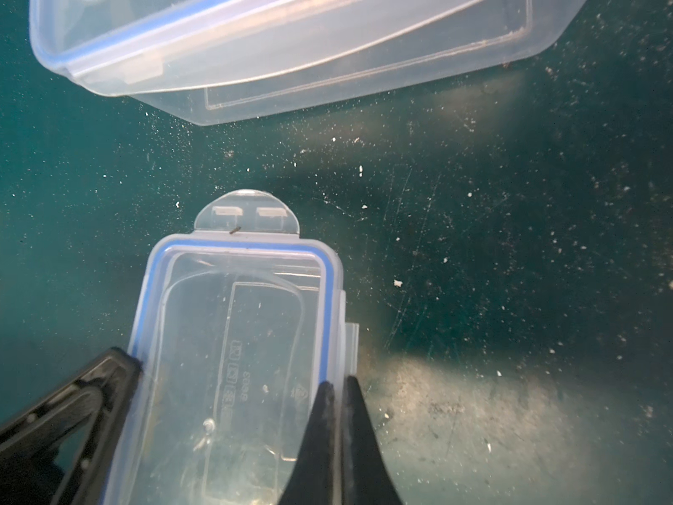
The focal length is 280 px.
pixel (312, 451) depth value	0.07 m
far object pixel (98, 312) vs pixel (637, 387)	Pixel (98, 312)
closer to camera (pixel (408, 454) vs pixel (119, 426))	Pixel (119, 426)
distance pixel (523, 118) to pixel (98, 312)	0.32 m
